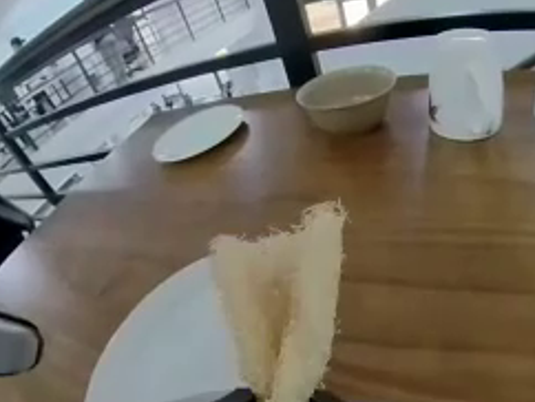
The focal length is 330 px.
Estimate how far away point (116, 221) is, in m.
0.40
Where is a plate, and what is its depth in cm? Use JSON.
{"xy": [204, 131], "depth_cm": 50.3}
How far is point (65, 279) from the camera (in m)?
0.35
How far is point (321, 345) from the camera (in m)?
0.10
